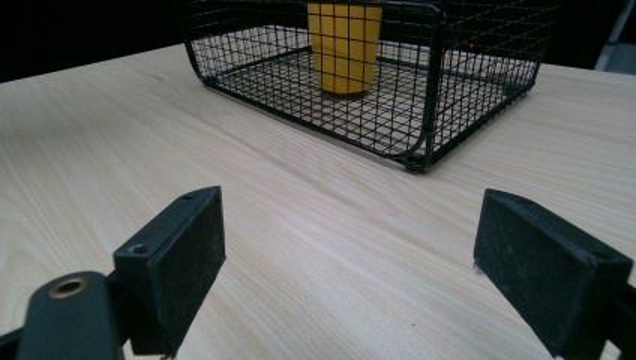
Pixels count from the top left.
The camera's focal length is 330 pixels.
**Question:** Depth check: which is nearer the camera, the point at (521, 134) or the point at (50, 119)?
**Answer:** It looks like the point at (521, 134) is nearer.

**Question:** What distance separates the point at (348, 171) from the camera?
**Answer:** 236 millimeters, roughly.

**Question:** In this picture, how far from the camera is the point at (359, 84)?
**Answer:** 340 millimeters or so.

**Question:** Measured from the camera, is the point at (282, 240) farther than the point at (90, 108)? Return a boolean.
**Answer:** false

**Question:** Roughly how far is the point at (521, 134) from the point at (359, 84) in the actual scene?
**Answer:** About 157 millimeters.

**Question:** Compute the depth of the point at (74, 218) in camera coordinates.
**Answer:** Roughly 210 millimeters from the viewpoint.

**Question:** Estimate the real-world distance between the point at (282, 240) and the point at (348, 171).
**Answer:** Roughly 78 millimeters.

